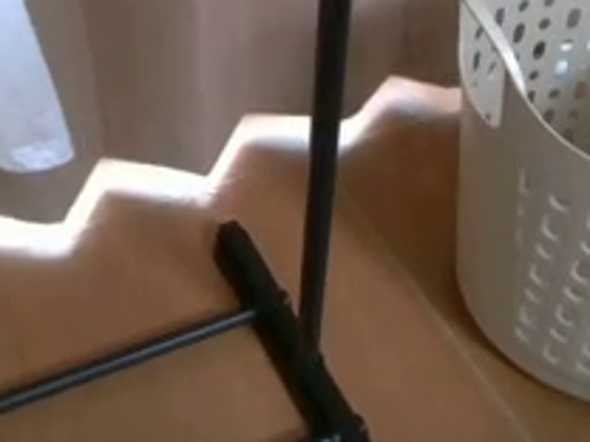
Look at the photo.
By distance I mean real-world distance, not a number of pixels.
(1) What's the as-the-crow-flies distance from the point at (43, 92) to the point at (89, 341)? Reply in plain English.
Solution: About 38.9 cm apart.
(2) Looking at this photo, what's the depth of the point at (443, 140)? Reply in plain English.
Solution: 123.6 cm or so.
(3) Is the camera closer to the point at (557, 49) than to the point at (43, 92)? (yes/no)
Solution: No
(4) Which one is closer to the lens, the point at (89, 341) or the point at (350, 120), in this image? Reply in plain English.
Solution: The point at (89, 341) is in front.
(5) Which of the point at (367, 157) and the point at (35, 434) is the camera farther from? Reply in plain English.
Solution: Farther: the point at (367, 157)
